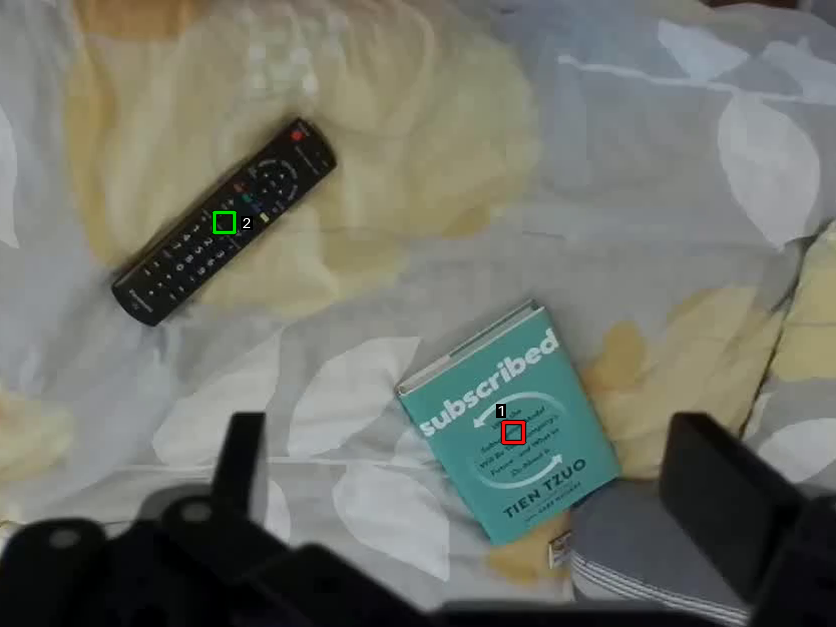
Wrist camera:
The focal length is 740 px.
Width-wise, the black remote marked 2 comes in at 5.3 centimetres.
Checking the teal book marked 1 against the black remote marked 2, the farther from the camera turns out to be the teal book.
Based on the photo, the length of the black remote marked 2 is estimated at 21.5 centimetres.
